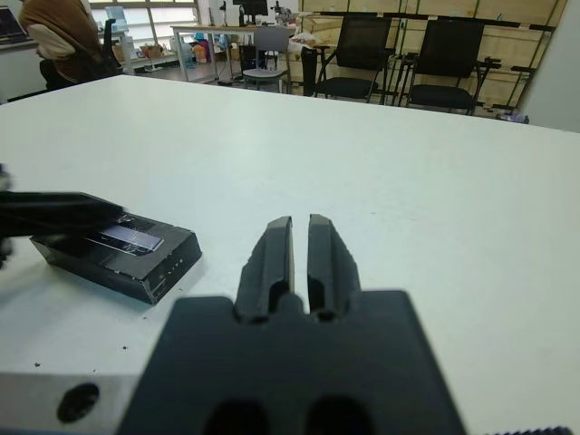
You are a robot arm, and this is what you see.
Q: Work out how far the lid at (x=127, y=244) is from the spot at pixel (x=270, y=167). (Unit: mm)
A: The distance separating the lid at (x=127, y=244) and the spot at pixel (x=270, y=167) is roughly 212 mm.
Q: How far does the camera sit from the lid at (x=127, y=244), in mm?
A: From the lens, the lid at (x=127, y=244) is about 198 mm away.
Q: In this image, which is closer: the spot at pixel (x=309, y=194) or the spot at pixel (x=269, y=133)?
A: The spot at pixel (x=309, y=194) and the spot at pixel (x=269, y=133) differ in depth, and the closer of them is the spot at pixel (x=309, y=194).
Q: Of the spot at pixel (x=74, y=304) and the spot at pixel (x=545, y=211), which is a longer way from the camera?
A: Out of the spot at pixel (x=74, y=304) and the spot at pixel (x=545, y=211), the one further from the camera is the spot at pixel (x=545, y=211).
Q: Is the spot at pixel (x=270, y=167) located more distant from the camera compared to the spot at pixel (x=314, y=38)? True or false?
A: False.
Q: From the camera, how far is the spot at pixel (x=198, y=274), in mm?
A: From the lens, the spot at pixel (x=198, y=274) is about 207 mm away.
